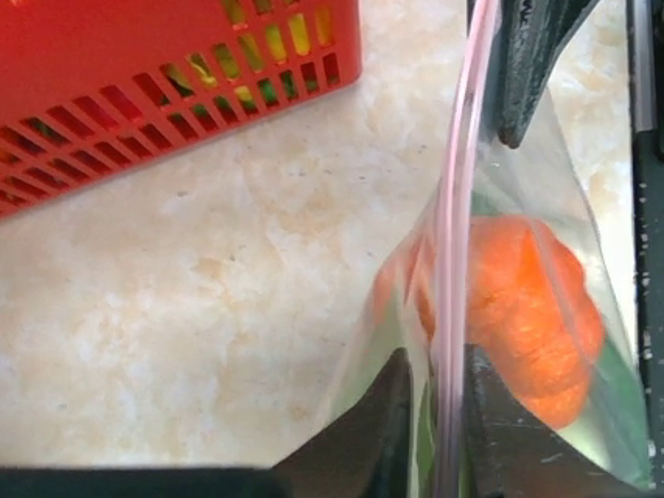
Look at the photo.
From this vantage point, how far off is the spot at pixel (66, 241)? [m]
0.486 metres.
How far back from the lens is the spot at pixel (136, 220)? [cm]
48.1 centimetres.
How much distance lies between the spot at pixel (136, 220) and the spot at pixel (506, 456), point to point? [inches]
16.8 inches.
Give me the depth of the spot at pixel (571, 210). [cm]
41.8 centimetres.
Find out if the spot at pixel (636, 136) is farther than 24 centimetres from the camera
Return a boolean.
True
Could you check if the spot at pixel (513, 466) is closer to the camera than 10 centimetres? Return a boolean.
True
